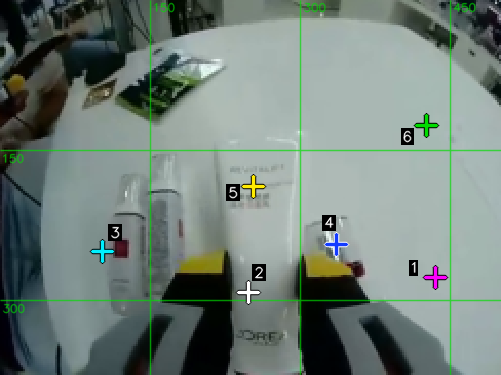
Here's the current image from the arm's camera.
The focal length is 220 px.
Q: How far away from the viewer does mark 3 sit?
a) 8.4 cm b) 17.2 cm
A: b
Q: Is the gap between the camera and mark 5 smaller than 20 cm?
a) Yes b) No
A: a
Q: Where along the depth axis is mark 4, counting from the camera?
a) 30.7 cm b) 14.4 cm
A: b
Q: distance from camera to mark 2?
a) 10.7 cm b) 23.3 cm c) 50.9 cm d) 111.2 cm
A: a
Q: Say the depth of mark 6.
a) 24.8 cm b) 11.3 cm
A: a
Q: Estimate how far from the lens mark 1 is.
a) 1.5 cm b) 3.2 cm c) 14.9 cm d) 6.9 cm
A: c
